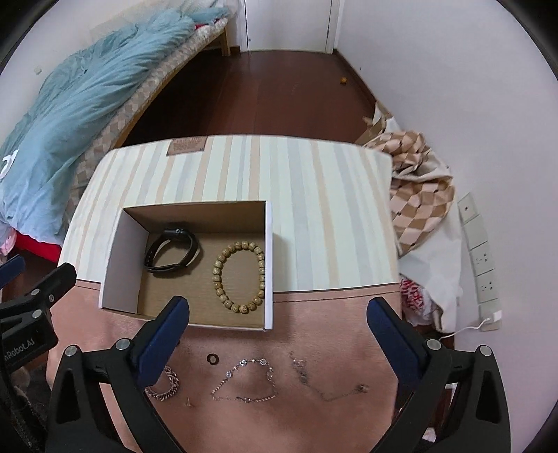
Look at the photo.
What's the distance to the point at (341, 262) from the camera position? 255 mm
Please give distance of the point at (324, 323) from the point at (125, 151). 472 mm
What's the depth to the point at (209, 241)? 261 mm
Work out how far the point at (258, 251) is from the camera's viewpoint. 251 mm
